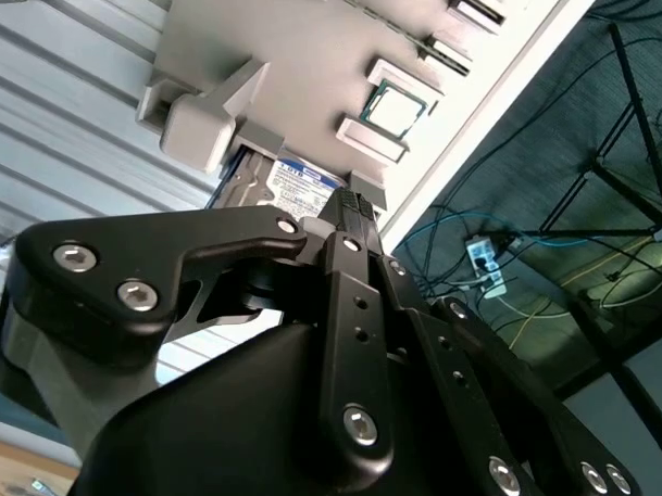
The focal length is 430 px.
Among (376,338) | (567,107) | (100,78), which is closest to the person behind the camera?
(376,338)

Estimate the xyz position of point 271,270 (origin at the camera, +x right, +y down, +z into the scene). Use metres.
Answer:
(-0.015, 0.006, 0.109)

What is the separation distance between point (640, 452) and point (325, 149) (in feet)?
5.032

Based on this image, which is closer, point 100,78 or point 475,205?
point 100,78

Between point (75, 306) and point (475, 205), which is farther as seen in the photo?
point (475, 205)

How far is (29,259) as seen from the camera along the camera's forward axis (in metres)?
0.067

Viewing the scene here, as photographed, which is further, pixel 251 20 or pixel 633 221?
pixel 633 221

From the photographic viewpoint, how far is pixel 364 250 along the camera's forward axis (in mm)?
126

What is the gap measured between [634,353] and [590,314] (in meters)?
0.183

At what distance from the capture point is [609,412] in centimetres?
148.2

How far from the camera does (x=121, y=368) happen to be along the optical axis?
71mm

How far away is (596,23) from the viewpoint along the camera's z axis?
1.019 m

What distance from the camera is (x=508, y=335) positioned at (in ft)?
5.084

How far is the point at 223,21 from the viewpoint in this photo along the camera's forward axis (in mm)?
300

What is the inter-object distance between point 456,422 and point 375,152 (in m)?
0.282

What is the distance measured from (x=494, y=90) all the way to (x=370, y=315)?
29.1cm

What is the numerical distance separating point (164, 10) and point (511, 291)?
4.517ft

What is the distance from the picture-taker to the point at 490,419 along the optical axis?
0.079 meters

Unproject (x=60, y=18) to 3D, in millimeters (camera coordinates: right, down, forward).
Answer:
(-197, -167, 307)

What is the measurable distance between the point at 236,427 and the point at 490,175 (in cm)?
128.0

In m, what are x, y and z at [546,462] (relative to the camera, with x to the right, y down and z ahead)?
(0.044, 0.044, 0.087)

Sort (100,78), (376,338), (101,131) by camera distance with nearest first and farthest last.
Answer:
1. (376,338)
2. (100,78)
3. (101,131)

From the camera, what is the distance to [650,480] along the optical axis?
1258 millimetres
